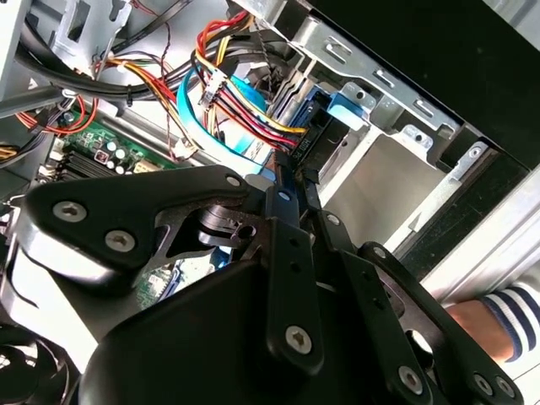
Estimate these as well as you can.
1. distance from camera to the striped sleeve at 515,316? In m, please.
0.376 m.
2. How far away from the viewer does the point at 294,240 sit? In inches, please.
3.7 in.
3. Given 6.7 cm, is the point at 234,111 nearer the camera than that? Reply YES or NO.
NO.
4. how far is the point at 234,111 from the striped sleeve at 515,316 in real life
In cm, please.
40.8 cm.
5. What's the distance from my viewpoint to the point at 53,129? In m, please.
0.262 m.
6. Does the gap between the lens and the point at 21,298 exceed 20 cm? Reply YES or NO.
NO.
